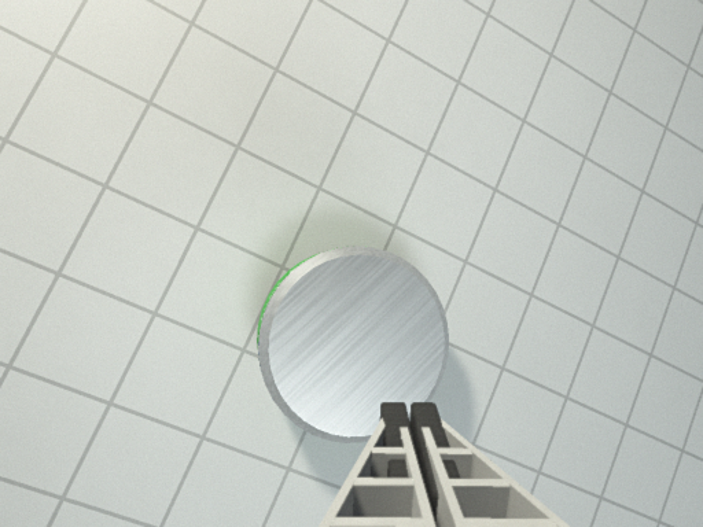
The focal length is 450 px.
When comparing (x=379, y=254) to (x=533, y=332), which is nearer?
(x=379, y=254)

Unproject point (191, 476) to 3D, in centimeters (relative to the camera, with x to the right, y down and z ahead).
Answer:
(-7.4, 9.8, 20.7)

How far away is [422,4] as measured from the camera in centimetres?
24.0

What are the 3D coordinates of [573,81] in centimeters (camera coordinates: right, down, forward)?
(12.8, -10.5, 25.9)

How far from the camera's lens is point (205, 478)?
0.683 feet

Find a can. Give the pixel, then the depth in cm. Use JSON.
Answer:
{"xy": [350, 341], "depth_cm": 19.0}

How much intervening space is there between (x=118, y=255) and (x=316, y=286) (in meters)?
0.093

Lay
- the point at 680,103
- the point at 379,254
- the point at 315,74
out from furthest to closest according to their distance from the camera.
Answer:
1. the point at 680,103
2. the point at 315,74
3. the point at 379,254

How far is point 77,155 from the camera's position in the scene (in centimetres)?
20.0

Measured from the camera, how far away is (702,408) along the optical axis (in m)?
0.273

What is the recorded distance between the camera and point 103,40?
20.4 cm

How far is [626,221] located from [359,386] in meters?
0.192

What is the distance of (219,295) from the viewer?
212mm

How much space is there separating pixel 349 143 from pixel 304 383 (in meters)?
0.120

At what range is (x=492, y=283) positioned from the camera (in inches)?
9.60

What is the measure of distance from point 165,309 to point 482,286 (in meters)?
0.161

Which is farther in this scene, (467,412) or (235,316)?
(467,412)

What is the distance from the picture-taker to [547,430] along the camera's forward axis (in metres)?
0.249
